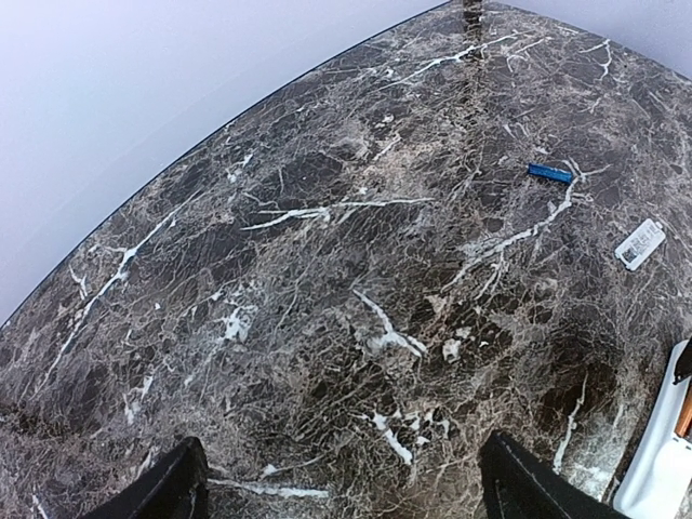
The blue battery lies to the gripper's right.
From the viewpoint of this photo, the blue battery is 0.290 m away.
In the gripper's frame, the blue battery's up/down displacement from the approach line is 0.041 m up.
